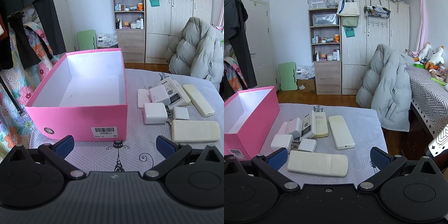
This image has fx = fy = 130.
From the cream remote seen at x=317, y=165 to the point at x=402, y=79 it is 0.80 m.
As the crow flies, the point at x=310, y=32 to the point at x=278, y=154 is 2.17 m.
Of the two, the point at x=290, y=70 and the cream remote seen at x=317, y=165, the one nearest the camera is the cream remote seen at x=317, y=165.
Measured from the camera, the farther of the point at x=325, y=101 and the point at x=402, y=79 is the point at x=325, y=101.
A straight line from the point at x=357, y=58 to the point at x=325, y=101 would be 0.88 m long.
